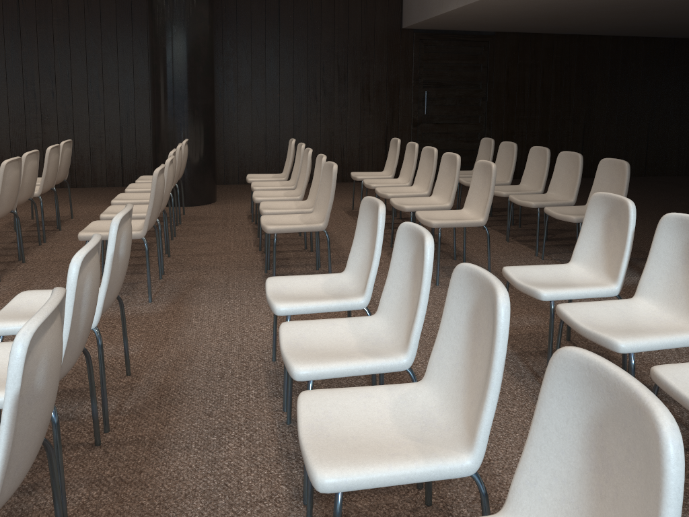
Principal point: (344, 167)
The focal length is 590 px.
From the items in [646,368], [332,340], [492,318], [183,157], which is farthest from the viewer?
[183,157]

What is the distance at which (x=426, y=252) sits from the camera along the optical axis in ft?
6.89

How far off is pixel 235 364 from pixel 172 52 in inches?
193

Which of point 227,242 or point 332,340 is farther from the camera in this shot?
point 227,242

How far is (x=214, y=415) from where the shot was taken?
2.58 metres

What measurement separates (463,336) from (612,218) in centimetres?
169

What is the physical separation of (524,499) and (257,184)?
5096mm

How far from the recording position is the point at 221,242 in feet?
18.3

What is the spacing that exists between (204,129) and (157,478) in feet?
18.2

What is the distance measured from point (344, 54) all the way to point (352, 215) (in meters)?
3.32

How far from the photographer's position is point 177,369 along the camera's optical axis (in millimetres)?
3002

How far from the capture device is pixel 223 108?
898cm

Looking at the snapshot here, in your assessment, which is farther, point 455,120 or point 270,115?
point 455,120

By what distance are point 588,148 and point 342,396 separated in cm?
954

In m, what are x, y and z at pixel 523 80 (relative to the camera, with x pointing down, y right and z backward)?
(-1.46, 3.01, -9.90)

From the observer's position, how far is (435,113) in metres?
9.69

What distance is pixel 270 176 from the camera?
6790 mm

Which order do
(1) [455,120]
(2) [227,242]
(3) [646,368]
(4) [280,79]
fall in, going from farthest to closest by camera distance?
(1) [455,120] > (4) [280,79] > (2) [227,242] > (3) [646,368]

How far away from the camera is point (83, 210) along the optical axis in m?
7.04

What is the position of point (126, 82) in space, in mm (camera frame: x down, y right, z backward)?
(-1246, -3204, -8654)

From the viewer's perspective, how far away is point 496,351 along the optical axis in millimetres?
1508

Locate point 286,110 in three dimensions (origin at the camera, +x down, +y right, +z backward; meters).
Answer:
(-0.89, -0.91, -9.17)

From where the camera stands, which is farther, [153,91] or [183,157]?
[153,91]
